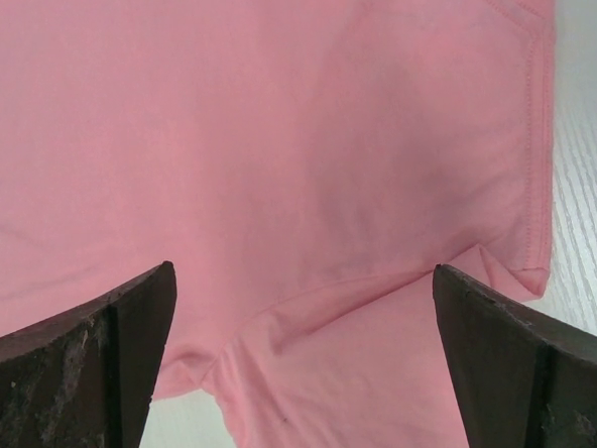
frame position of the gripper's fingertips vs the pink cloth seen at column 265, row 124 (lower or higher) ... lower
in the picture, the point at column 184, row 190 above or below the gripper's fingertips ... above
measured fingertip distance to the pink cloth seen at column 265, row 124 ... 133 millimeters
